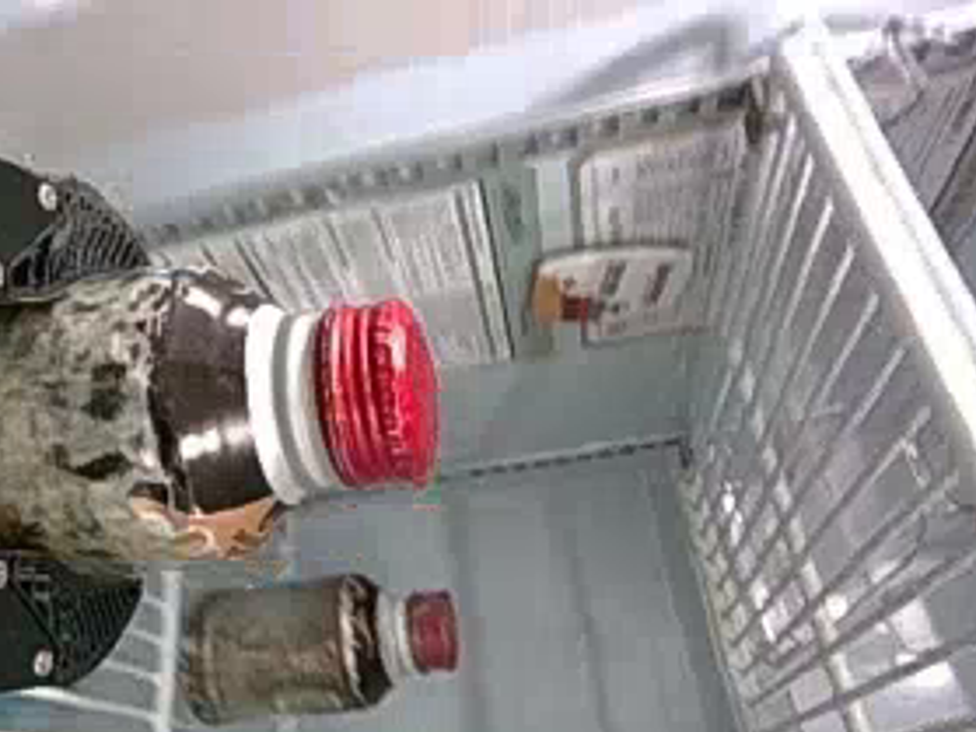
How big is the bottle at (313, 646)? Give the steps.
True size ≈ 12.8 cm
Opposite edges: (182, 661), (456, 630)
Apparent size = sqrt((456 - 182)^2 + (661 - 630)^2) = 276 px
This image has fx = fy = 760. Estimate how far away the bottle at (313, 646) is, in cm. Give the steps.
Distance = focal length * true size / apparent size = 760 * 12.8 / 276 = 35.2 cm
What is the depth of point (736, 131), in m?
0.274
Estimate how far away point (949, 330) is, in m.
0.165
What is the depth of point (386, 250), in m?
0.322
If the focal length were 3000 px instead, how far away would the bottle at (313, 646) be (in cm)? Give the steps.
Distance = focal length * true size / apparent size = 3000 * 12.8 / 276 = 139.1 cm
